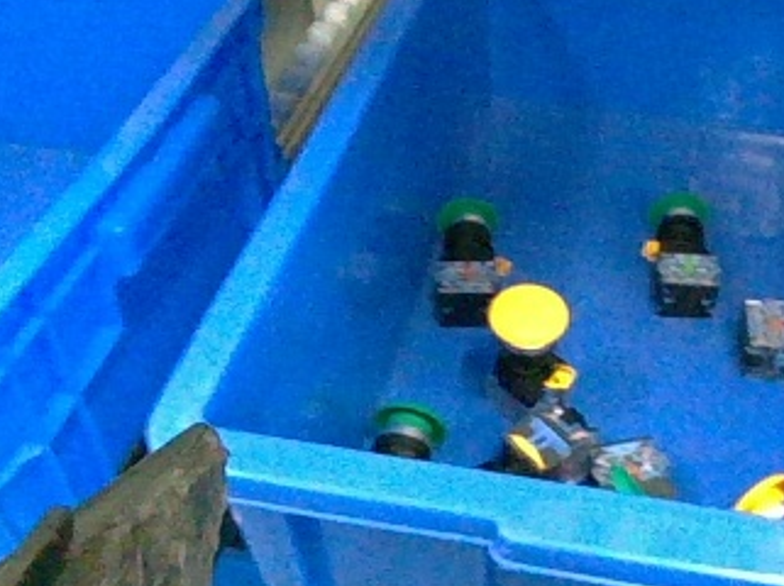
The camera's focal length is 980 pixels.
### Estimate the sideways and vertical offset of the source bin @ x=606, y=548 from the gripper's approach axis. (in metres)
0.013m right, 0.144m down

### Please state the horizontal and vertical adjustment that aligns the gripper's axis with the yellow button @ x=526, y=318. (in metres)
0.011m left, 0.219m down

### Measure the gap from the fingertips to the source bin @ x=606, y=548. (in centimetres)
19.1cm

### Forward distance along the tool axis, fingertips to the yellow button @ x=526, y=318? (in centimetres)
35.5cm

